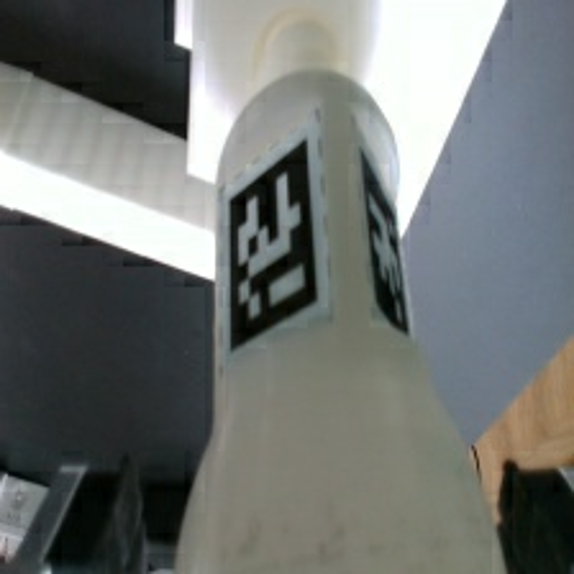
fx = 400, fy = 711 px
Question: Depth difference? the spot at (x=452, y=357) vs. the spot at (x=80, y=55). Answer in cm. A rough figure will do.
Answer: Around 10cm, I think.

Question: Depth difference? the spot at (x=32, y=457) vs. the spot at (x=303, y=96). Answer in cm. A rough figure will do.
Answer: Around 29cm, I think.

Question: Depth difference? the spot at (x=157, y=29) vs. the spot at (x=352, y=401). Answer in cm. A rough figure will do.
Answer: Around 11cm, I think.

